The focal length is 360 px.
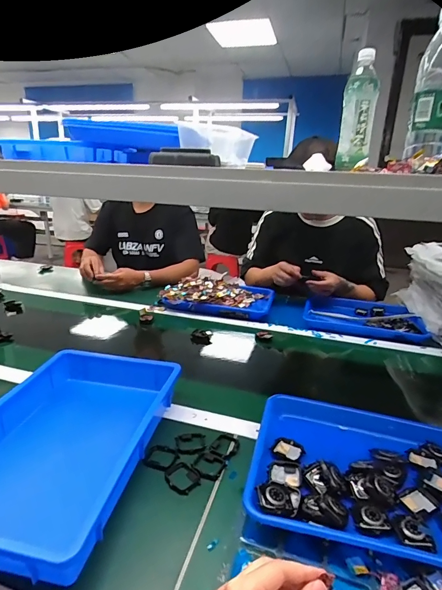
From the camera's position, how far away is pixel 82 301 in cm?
119.3

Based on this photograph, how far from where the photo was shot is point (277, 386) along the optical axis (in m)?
1.23

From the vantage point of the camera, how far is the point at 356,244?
1.06 m

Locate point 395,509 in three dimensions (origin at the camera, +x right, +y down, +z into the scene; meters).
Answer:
(0.212, 0.260, 0.443)

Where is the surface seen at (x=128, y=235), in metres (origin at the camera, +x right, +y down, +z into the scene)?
(-0.354, -0.228, 1.393)

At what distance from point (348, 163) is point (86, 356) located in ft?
1.99

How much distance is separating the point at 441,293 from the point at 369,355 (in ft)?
1.12

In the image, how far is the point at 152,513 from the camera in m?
0.47

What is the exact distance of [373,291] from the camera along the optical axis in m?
1.06

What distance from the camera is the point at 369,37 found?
215.5 centimetres

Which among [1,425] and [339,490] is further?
[1,425]

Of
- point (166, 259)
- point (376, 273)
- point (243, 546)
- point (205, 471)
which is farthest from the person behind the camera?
point (166, 259)

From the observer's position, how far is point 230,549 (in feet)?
1.34

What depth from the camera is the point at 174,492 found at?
1.591 ft

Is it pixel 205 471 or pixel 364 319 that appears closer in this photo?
pixel 205 471

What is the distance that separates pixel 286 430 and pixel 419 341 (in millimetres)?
435

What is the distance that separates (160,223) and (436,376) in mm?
987

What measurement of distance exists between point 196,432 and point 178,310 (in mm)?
497

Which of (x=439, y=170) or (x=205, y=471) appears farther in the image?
(x=205, y=471)

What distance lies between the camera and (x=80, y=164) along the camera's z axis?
0.75 metres

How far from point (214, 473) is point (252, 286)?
2.367 ft

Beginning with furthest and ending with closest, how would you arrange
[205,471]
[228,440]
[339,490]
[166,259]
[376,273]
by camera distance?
[166,259]
[376,273]
[228,440]
[205,471]
[339,490]

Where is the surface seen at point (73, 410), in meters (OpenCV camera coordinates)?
(-0.272, 0.213, 0.673)
